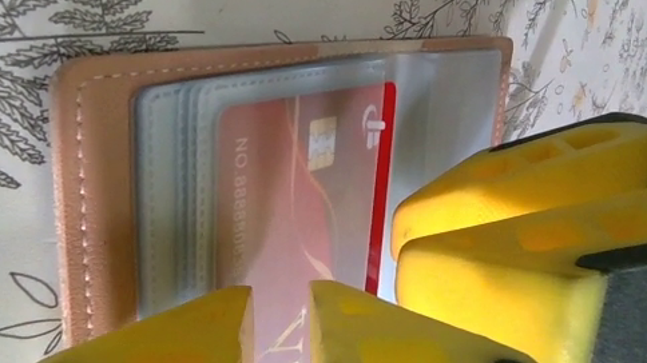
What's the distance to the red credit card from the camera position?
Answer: 11.0 cm
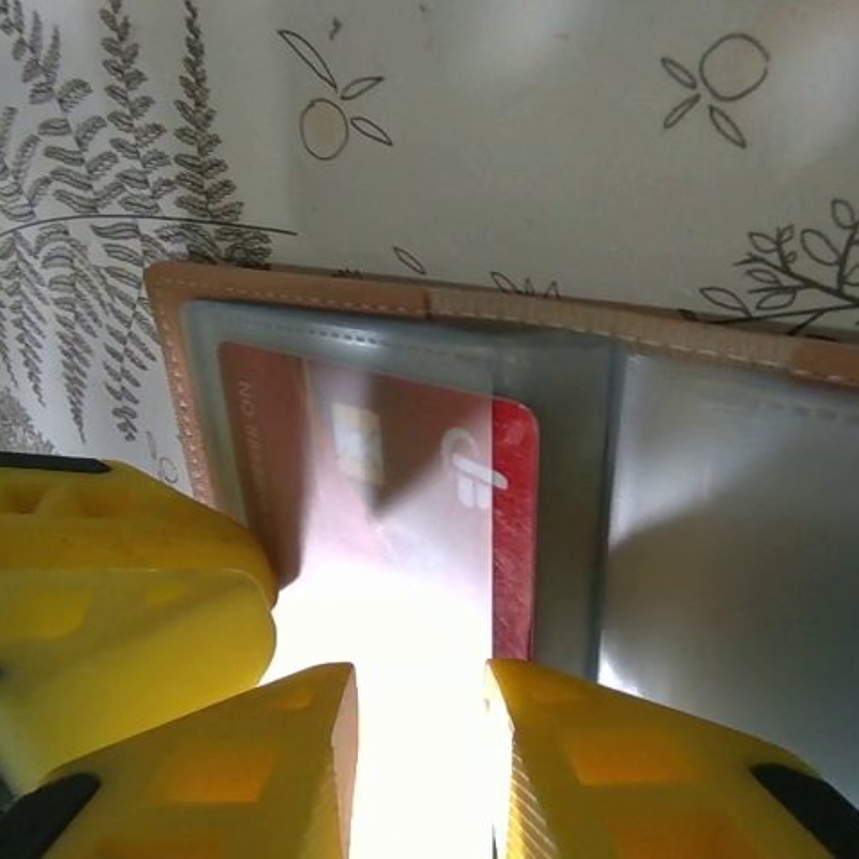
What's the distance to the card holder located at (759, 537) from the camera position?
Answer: 7.5 cm
